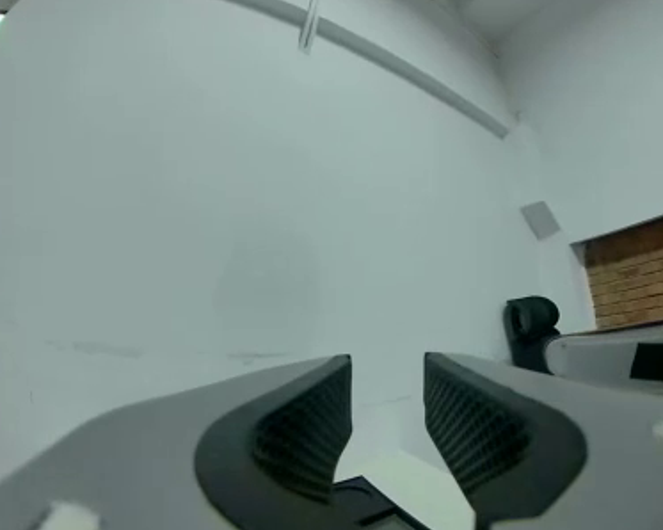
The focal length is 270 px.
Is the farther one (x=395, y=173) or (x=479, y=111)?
(x=479, y=111)

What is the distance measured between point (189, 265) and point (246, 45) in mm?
656

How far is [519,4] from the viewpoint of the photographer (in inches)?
42.33

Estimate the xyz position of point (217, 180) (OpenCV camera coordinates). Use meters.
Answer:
(-0.260, -0.182, 0.582)

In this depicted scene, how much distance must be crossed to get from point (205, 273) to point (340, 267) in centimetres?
30.8

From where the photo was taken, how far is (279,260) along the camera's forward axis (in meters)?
0.616

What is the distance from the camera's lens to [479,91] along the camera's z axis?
114.3 cm

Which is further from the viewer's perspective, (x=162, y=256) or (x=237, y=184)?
(x=237, y=184)

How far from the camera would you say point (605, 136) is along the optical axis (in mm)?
828

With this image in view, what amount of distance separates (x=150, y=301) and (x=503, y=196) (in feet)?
4.558

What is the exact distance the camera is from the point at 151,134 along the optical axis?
1.737 feet

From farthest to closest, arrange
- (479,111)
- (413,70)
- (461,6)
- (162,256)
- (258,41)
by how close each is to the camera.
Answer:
(461,6)
(479,111)
(413,70)
(258,41)
(162,256)

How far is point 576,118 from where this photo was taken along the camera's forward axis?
955 millimetres

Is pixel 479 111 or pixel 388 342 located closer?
pixel 388 342

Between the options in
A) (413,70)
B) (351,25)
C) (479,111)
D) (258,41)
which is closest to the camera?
(258,41)

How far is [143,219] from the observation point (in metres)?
0.507

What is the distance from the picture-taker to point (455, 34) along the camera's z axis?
120.2 cm

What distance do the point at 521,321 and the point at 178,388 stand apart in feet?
3.422

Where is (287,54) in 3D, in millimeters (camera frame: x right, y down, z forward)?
(-172, -657, 712)

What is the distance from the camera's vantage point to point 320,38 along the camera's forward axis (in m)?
0.782

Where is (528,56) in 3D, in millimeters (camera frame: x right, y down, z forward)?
(1296, -1438, 1174)

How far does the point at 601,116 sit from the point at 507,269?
1.056 meters

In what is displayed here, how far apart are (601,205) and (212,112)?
1.666 m
